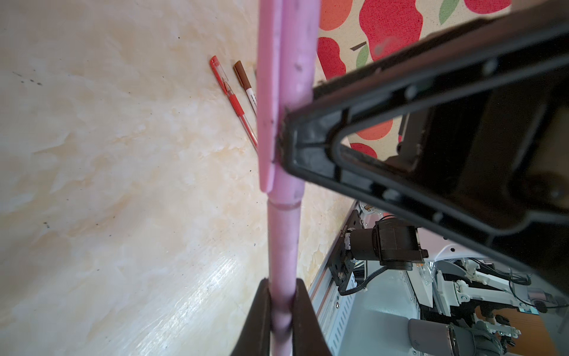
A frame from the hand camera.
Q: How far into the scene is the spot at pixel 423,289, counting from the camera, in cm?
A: 78 cm.
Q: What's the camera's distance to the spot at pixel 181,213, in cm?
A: 21 cm.
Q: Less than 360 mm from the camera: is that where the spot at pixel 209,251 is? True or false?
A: True.
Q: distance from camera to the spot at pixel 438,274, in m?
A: 1.10 m.
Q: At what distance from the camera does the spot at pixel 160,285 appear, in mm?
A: 183 mm.
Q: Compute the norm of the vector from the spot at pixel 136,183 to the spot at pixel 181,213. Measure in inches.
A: 2 in.
